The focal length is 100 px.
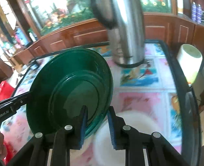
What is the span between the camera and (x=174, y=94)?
237mm

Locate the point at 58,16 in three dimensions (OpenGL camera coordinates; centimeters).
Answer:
(-53.4, 81.8, -96.3)

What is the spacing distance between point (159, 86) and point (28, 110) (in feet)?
1.111

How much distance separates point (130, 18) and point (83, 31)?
3.297ft

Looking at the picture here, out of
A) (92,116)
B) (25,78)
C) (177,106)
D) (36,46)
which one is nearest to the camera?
(92,116)

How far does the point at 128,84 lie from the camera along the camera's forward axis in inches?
11.93

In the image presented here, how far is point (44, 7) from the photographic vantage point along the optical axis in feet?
2.825

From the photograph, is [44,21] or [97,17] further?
[44,21]

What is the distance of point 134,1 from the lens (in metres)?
0.180

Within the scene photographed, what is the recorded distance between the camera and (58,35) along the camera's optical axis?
3.733 feet

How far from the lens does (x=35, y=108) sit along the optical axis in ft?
0.553

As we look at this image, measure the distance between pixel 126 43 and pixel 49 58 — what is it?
19.38 inches

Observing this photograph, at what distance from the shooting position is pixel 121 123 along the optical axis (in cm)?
8.6

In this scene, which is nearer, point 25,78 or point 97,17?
point 97,17

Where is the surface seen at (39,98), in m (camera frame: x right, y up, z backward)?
(-0.135, -0.035, -0.186)

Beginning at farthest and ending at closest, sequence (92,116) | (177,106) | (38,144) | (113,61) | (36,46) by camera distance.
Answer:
(36,46) → (113,61) → (177,106) → (92,116) → (38,144)

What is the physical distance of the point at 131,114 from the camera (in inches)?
8.06

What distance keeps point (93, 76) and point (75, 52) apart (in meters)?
0.062

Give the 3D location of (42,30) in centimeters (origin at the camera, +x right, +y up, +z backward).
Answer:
(-84.8, 76.7, -112.8)

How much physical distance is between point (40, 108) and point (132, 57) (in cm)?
29.9

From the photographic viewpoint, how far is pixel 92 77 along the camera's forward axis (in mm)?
193

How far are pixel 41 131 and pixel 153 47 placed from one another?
1.549 feet

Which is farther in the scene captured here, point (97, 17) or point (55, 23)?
point (55, 23)
